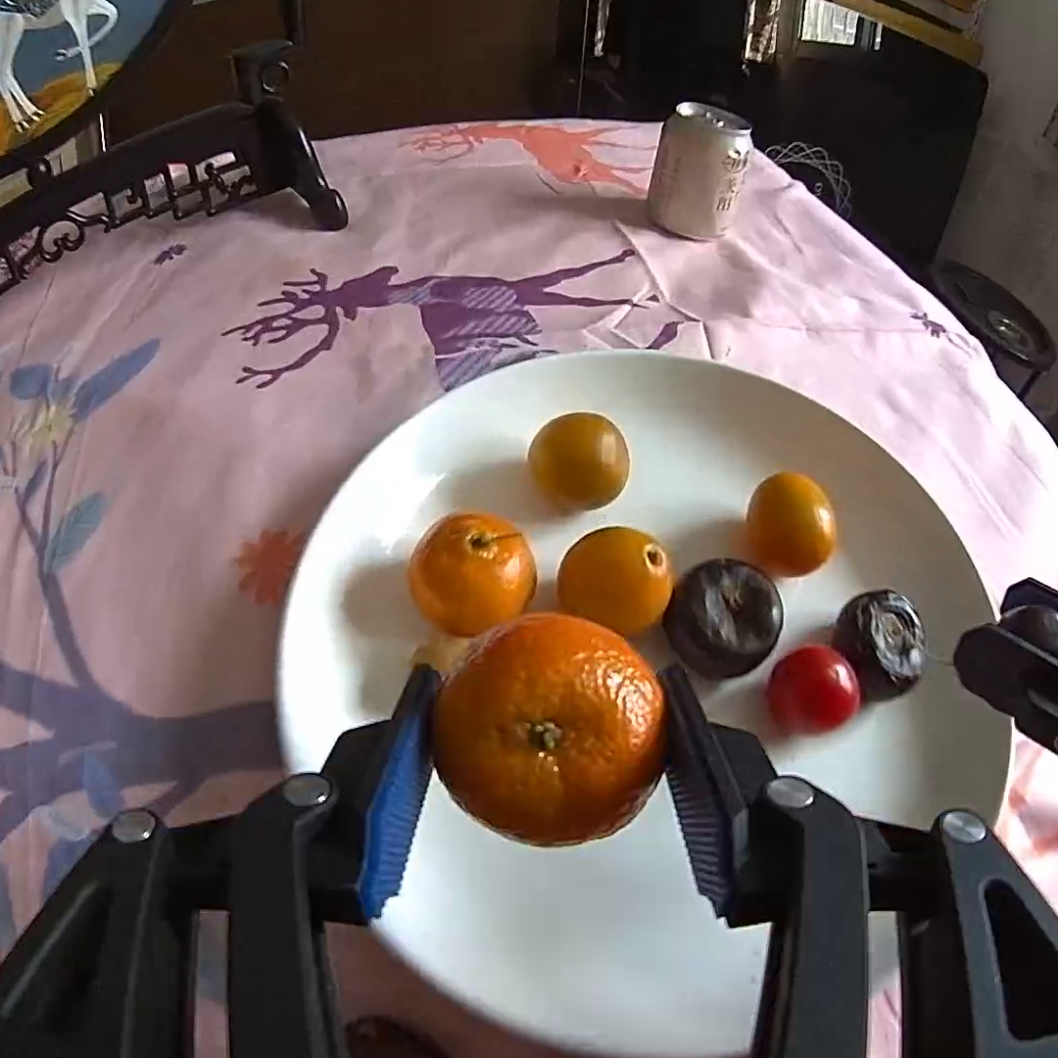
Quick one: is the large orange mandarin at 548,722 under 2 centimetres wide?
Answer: no
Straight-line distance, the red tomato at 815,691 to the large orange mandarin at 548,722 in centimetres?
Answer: It comes to 11.3 centimetres.
